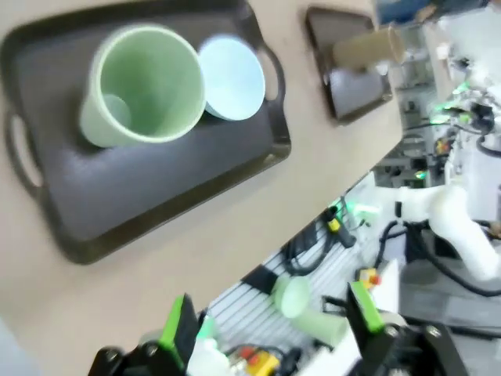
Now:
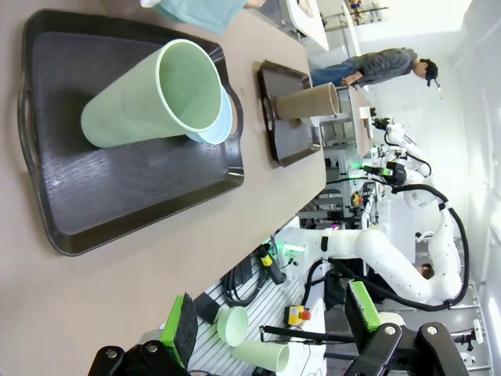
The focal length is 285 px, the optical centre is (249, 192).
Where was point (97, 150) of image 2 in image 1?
[103, 151]
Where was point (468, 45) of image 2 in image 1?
out of view
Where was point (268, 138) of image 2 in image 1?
[324, 93]
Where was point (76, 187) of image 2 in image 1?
[85, 193]
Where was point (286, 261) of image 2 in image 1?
[357, 222]
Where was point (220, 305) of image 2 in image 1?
[279, 275]
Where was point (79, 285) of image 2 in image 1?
[102, 285]
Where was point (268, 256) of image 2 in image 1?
[335, 220]
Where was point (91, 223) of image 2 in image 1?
[108, 225]
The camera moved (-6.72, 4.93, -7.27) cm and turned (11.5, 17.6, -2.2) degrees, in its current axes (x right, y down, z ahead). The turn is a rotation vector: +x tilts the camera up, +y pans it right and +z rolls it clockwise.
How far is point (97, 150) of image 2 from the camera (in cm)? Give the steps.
Match in image 1: (103, 151)
Lens distortion: too large to triangulate
Depth ≈ 31.4 cm
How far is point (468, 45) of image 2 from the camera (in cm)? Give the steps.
Match in image 1: out of view, so can't triangulate
Depth ≈ 297.4 cm
